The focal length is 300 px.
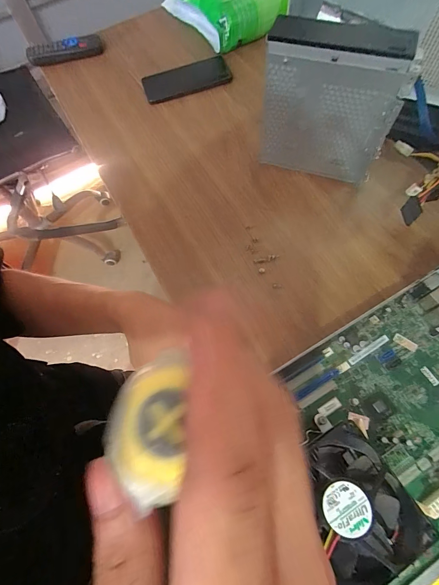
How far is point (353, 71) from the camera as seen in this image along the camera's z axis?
0.318 meters

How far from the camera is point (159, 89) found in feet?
1.951

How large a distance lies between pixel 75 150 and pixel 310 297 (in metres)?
0.751

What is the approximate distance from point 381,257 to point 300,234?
0.109 meters

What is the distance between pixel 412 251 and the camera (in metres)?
0.392

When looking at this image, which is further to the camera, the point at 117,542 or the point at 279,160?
the point at 279,160

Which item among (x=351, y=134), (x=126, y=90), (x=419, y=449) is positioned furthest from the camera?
(x=126, y=90)

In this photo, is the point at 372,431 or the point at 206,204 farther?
the point at 206,204

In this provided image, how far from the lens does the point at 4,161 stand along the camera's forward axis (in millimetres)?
780

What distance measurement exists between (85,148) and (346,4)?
44.8 centimetres

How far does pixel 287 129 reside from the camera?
0.400 metres

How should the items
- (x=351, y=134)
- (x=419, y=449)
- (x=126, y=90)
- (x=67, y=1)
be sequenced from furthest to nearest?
(x=67, y=1)
(x=126, y=90)
(x=351, y=134)
(x=419, y=449)

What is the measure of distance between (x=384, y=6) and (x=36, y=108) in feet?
3.004

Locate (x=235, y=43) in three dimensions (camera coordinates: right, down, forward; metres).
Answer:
(0.032, -0.490, 0.585)

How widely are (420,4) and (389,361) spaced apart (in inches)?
18.60

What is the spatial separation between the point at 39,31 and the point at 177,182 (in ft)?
3.224

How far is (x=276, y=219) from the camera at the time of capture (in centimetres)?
41.7

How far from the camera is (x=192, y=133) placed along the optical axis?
487 mm

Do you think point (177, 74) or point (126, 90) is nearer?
point (126, 90)

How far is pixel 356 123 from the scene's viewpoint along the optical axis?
36.2cm

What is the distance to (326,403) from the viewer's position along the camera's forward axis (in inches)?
12.41

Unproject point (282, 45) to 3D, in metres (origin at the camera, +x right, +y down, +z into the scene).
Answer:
(0.067, -0.262, 0.315)

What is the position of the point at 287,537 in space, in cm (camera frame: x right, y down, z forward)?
(1.6, 5.9, 7.2)
